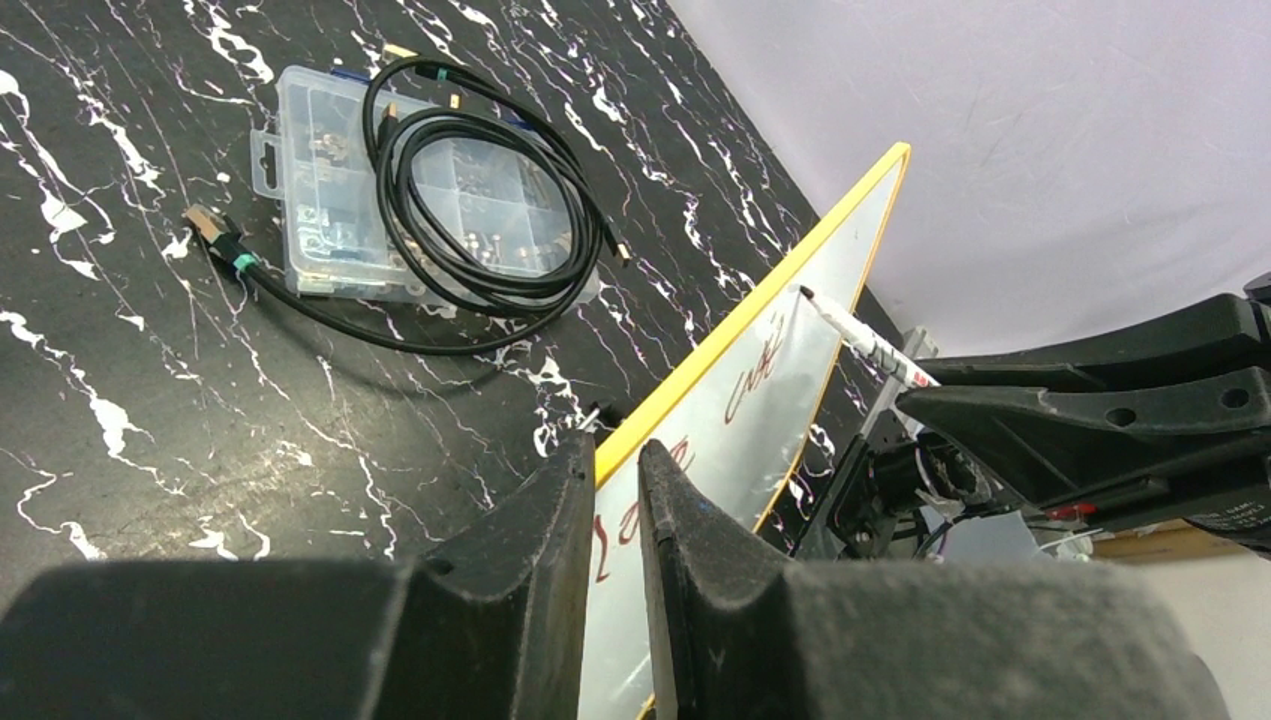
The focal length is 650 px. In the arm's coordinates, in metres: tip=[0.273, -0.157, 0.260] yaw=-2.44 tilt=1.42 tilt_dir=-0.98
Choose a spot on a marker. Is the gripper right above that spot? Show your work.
Marker: pixel (858, 333)
Where the gripper would land: (320, 593)
Gap right in the image ≈ 0.136 m
Gap up in the image ≈ 0.088 m
Image right, in the arm's axes = (cos(yaw), sin(yaw)) = (cos(-2.44), sin(-2.44)) = (-0.764, -0.645)
Image up, in the arm's axes = (-sin(yaw), cos(yaw)) = (0.645, -0.764)
Move = gap right × image right + gap up × image up = 0.136 × (-0.764, -0.645) + 0.088 × (0.645, -0.764) = (-0.047, -0.155) m
Goal = tip + move = (0.273, -0.157) + (-0.047, -0.155) = (0.226, -0.312) m
Distance to move = √((-0.047)² + (-0.155)²) = 0.162 m
Lined up (within 0.02 m)? 0.162 ≥ 0.02, so no
